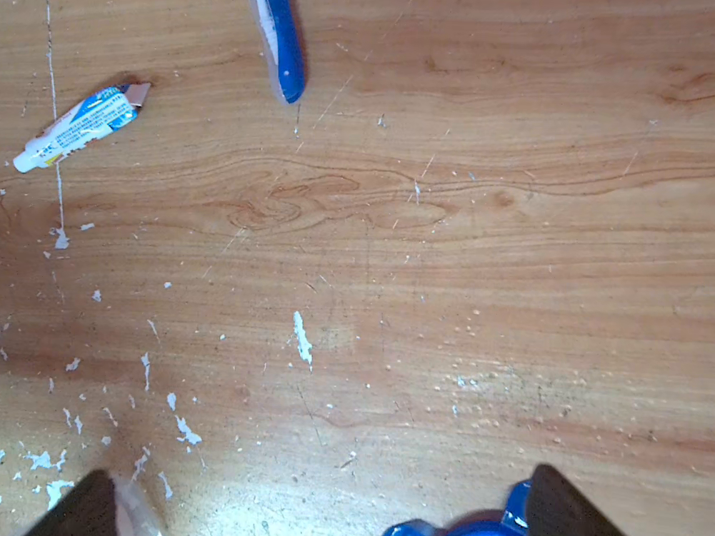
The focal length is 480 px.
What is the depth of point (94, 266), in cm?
29.7
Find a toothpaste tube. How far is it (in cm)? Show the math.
Position in the image: (106, 110)
Endpoints: (14, 160), (148, 89)
Size in the image = √((148 - 14)² + (160 - 89)²) = 152 px
Physical size ≈ 9.6 cm
Distance from the camera = focal length · physical size / size in the image = 480 · 9.6 / 152 = 30.3 cm
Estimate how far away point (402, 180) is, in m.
0.272
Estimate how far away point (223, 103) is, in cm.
28.8
